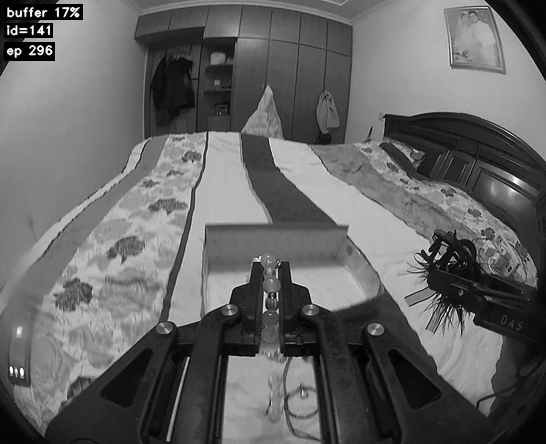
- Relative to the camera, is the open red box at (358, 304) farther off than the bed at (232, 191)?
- No
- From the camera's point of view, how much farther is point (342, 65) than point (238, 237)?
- Roughly 1864 mm
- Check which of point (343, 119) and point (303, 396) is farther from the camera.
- Point (343, 119)
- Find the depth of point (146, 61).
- Roughly 2071 mm
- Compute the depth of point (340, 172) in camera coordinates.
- Roughly 1112 mm
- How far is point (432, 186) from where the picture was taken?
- Roughly 953 mm
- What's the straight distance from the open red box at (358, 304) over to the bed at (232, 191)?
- Roughly 555 mm
